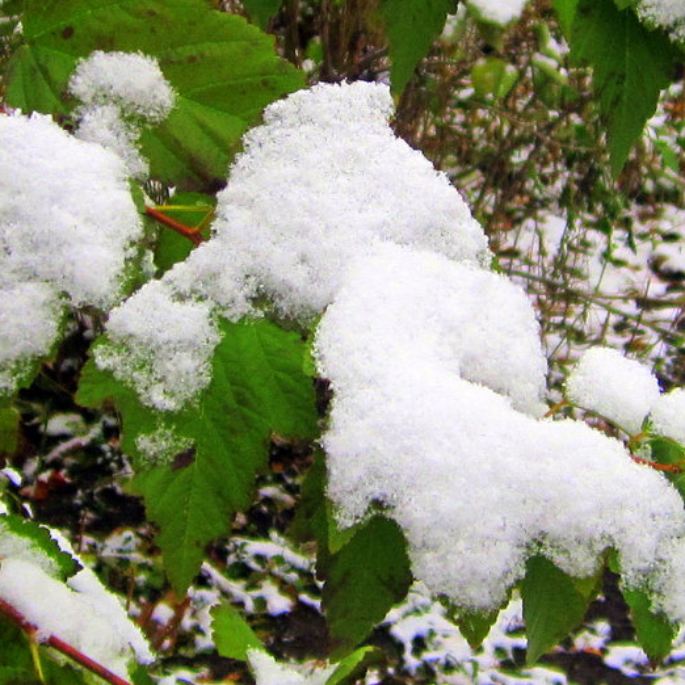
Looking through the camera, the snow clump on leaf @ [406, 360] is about 40.4 centimeters away.
